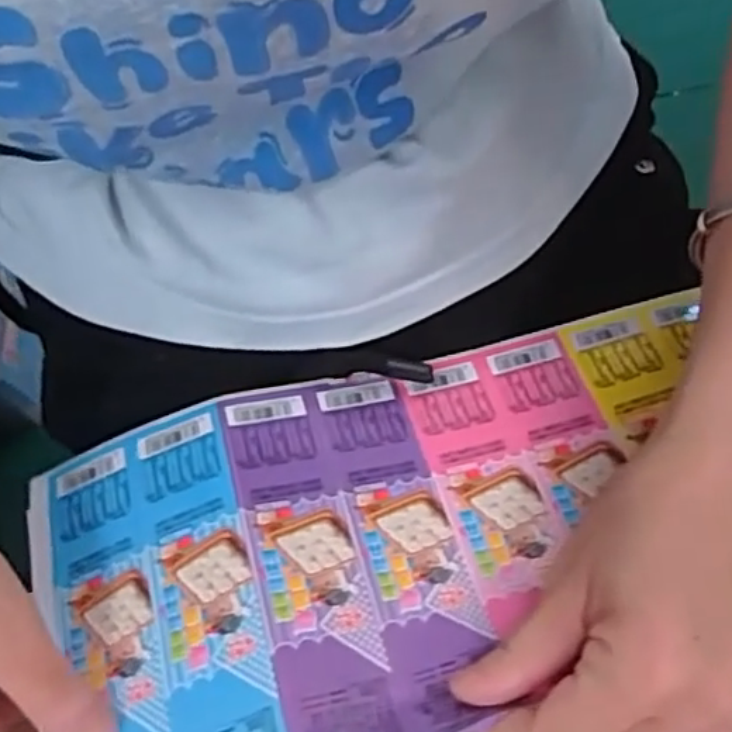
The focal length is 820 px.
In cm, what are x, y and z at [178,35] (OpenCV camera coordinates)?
(-4.6, -8.1, 21.6)

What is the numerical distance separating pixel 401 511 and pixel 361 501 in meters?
0.017

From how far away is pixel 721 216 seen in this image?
0.964 feet

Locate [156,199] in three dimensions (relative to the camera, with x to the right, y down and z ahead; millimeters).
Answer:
(-81, -63, 334)

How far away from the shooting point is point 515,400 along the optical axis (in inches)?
14.35

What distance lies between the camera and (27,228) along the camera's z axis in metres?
0.368

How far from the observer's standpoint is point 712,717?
224 millimetres

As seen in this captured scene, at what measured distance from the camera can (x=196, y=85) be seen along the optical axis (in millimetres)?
238

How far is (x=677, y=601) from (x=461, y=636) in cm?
9.2

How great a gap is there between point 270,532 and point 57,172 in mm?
173

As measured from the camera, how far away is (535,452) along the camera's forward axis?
34.5 centimetres

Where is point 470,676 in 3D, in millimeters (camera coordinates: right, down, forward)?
(35, 104, 263)

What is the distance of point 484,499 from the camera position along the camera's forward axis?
333 mm

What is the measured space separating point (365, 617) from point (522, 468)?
0.310 ft

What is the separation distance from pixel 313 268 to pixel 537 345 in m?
0.114

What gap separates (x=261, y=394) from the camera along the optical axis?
0.365 meters

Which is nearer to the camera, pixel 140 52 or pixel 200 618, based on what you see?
pixel 140 52

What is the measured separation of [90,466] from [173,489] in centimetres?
4.6

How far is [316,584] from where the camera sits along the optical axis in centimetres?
30.3
